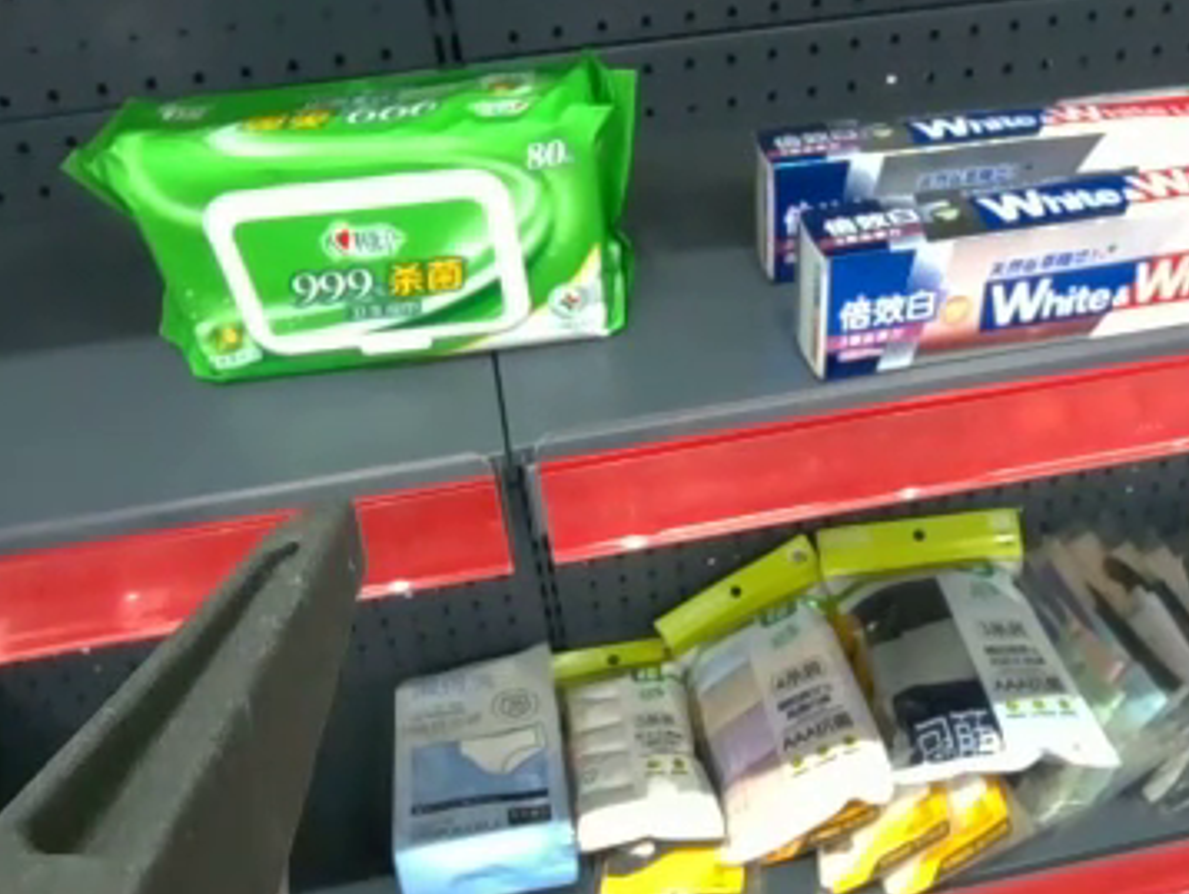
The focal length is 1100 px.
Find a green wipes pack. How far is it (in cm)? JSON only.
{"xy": [373, 214], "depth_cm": 41.6}
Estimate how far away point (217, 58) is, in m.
0.57
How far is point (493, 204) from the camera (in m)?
0.42
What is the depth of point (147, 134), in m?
0.41
